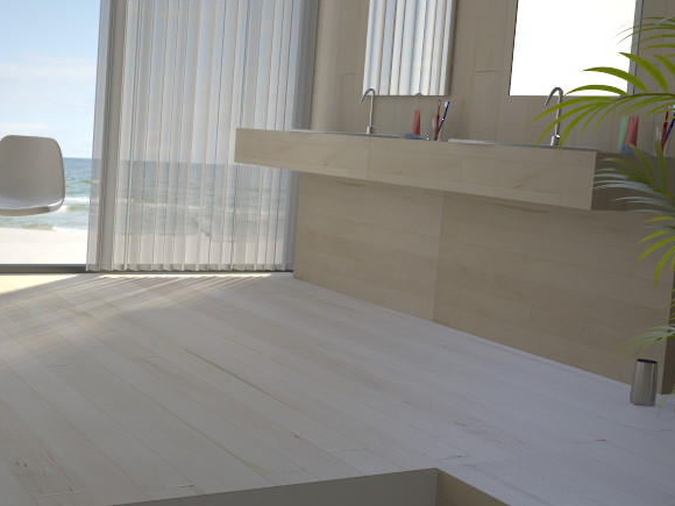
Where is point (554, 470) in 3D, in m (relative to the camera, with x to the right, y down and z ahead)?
(0.52, 0.53, 2.56)

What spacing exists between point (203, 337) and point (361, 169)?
1005 mm

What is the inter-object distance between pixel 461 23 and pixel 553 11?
552 mm

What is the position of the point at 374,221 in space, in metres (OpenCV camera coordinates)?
(0.17, -0.15, 4.86)

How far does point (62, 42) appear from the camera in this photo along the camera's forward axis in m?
14.6

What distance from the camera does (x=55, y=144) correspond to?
4.52m

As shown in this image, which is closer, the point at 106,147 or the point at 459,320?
the point at 459,320

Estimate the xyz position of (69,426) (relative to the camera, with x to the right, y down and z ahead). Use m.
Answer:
(-0.67, 0.43, 2.55)

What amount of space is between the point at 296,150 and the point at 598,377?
1.74m

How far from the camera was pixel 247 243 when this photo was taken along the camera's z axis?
5.43 meters

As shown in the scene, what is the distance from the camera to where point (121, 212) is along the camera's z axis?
501cm

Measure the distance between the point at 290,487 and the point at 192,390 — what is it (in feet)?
2.64

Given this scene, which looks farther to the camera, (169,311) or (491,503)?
(169,311)

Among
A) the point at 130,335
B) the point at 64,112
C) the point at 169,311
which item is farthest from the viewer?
the point at 64,112

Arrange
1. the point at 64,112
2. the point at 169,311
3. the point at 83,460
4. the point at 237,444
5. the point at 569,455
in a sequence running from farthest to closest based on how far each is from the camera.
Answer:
the point at 64,112 → the point at 169,311 → the point at 569,455 → the point at 237,444 → the point at 83,460

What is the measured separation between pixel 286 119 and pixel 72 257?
33.7ft

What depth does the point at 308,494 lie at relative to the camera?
230 centimetres

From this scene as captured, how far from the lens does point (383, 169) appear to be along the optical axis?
411 cm

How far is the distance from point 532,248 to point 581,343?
421 mm

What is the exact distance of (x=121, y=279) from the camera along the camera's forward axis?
4.95m

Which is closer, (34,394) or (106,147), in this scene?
(34,394)

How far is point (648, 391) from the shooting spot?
330 cm

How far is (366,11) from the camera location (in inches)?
203
